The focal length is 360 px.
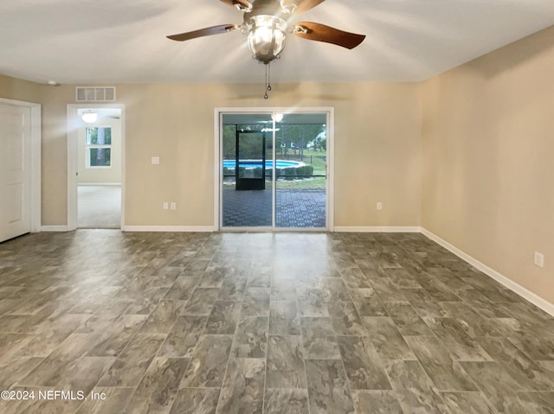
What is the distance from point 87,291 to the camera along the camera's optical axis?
3.37 metres

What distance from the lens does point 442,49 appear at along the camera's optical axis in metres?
3.95

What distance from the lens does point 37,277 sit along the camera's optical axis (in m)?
3.73

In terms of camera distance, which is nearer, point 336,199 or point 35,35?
point 35,35

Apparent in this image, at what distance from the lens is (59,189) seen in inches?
236

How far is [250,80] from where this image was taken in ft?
18.5

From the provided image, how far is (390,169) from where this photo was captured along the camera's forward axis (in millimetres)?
5969

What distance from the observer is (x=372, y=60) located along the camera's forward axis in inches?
175

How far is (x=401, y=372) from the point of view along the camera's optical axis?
2137 mm

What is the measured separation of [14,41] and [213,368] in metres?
3.82

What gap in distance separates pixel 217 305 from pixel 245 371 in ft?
3.29

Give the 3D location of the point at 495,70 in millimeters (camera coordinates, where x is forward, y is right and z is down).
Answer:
(3818, 2295, -1436)

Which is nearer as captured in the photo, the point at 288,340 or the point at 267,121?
the point at 288,340

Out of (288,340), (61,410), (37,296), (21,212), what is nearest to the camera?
(61,410)

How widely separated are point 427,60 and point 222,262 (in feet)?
11.4

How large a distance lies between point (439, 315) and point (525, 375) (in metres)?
0.83

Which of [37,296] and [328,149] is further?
[328,149]

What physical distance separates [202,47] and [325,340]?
319 centimetres

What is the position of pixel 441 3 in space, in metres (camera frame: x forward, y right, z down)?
(2.75, 1.24, -1.54)

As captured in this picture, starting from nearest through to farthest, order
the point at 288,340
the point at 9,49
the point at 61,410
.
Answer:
the point at 61,410
the point at 288,340
the point at 9,49

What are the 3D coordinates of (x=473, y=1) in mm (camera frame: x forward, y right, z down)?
(2703, 1464, -1531)

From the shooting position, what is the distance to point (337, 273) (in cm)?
392

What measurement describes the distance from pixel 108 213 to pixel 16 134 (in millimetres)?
2560
